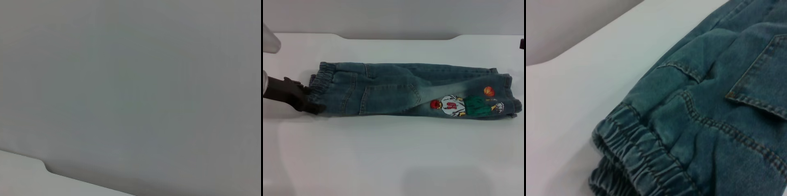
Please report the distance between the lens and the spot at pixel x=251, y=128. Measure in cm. About 40.2 cm
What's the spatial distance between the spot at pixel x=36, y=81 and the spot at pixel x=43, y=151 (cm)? About 14.4 cm
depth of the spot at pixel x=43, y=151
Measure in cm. About 62.7 cm
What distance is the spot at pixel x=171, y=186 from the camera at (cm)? About 50.7 cm
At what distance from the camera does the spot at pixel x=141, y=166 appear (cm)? About 52.0 cm
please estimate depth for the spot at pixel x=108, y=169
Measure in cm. About 56.1 cm
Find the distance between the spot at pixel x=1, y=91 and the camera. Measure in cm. About 60.1 cm
